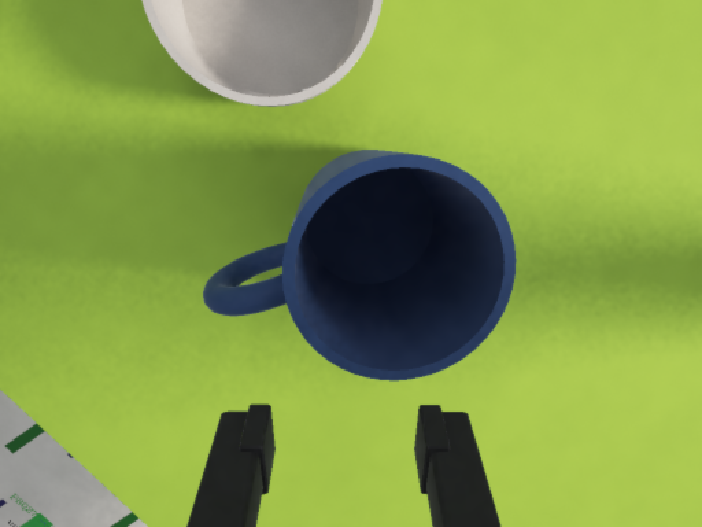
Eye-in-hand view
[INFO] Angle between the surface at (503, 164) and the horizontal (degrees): 0
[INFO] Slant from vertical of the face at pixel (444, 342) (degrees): 1
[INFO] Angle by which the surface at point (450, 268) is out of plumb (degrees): 1
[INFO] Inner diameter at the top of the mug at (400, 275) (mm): 64
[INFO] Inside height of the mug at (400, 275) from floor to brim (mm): 84
